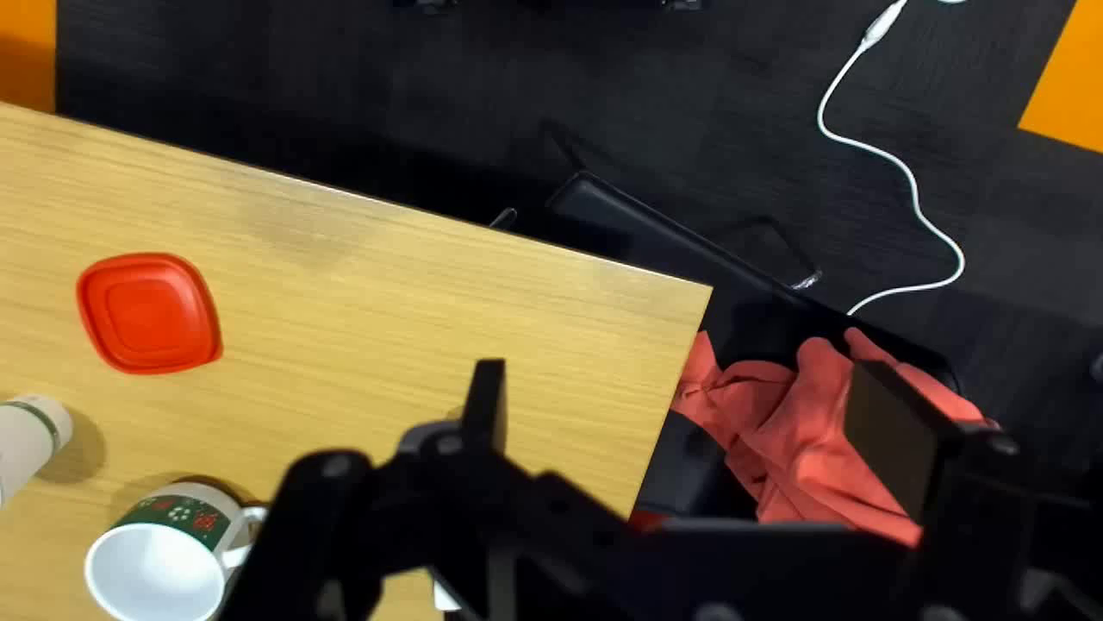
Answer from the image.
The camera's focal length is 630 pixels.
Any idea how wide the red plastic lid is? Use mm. ~118 millimetres
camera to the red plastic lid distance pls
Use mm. ~580 millimetres
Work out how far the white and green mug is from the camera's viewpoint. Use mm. ~602 millimetres
